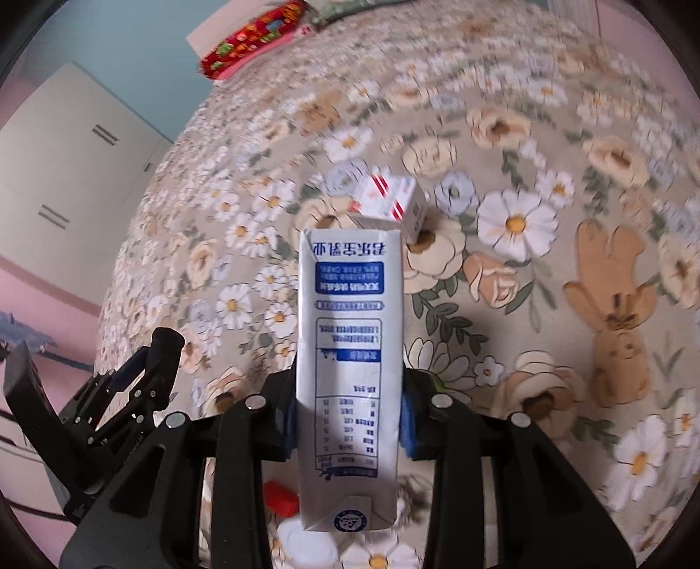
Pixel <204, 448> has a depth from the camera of 62 millimetres.
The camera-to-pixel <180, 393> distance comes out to 313 millimetres.
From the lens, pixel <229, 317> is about 314 millimetres away.
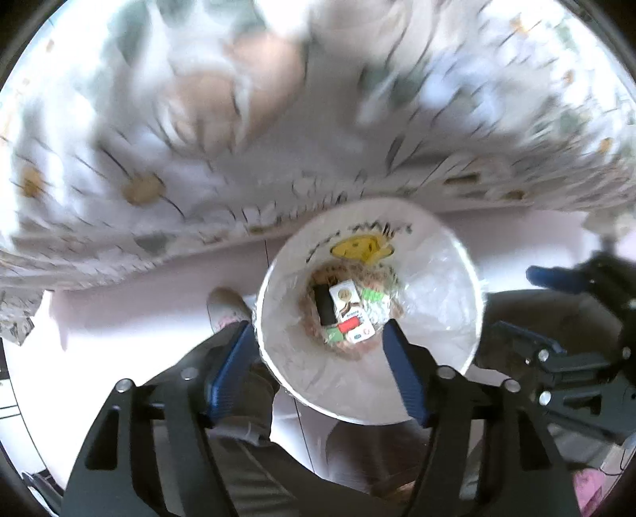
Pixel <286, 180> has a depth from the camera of 133 millimetres.
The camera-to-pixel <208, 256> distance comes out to 514 millimetres.
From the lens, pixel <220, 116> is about 65 millimetres away.
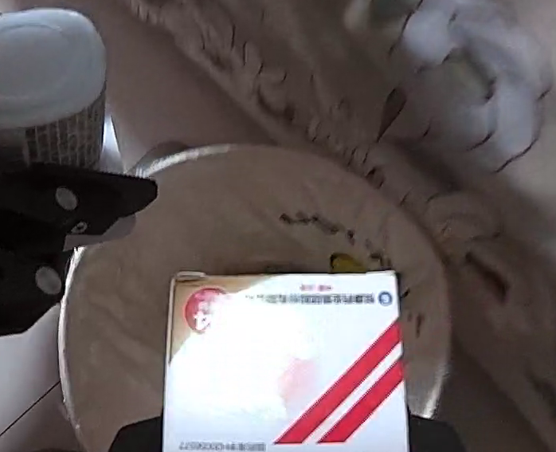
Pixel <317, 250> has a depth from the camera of 448 millimetres.
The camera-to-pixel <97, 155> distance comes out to 137 millimetres.
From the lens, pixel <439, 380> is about 259 millimetres away.
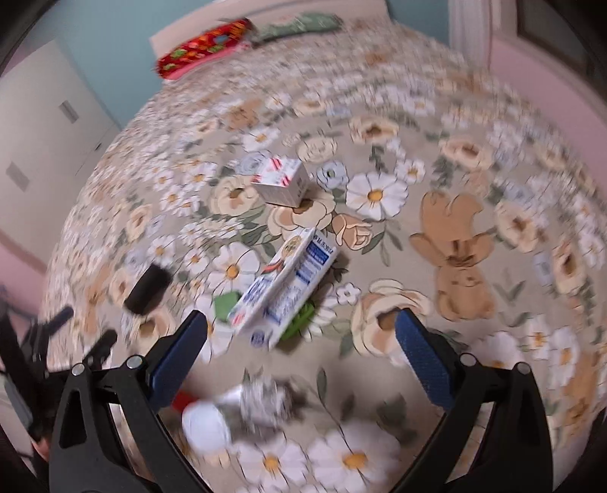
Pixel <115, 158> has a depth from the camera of 728 millimetres.
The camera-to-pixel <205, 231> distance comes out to 316 millimetres.
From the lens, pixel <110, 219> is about 451 millimetres away.
